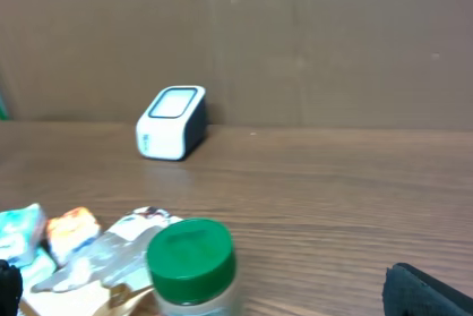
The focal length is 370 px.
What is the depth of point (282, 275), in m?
0.341
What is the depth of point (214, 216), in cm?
44.1
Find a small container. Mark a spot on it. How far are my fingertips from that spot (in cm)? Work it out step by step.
Where the fingertips would meet: pixel (208, 280), depth ≈ 9.5 cm
Small container: pixel (191, 253), depth ≈ 26.6 cm
Ahead = object depth - fingertip depth = 26.6 - 9.5 = 17.1 cm
Right of the fingertips ≈ -1.3 cm
Down from the fingertips ≈ 4.3 cm
Distance = √(ahead² + right² + down²) = √(17.1² + (-1.3)² + 4.3²) = 17.7 cm
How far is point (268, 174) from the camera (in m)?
0.511
